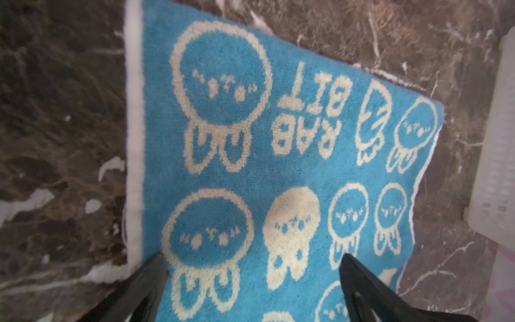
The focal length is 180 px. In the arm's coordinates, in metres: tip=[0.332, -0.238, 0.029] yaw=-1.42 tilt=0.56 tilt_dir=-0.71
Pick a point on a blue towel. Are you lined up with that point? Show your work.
Blue towel: at (279, 149)
Going straight down, the gripper lands at: (235, 245)
Gap right in the image: about 0.031 m
Gap up in the image: about 0.055 m
Image right, in the arm's axes = (cos(yaw), sin(yaw)) = (cos(-1.42), sin(-1.42)) = (0.150, -0.989)
Image up, in the arm's axes = (-sin(yaw), cos(yaw)) = (0.989, 0.150)
Move = gap right * image right + gap up * image up = 0.031 * (0.150, -0.989) + 0.055 * (0.989, 0.150) = (0.059, -0.022) m
New position = tip + move = (0.332, -0.238) + (0.059, -0.022) = (0.391, -0.260) m
Length of the move = sqrt(0.059^2 + (-0.022)^2) = 0.063 m
Lined up (within 0.02 m)? 0.063 >= 0.02, so no
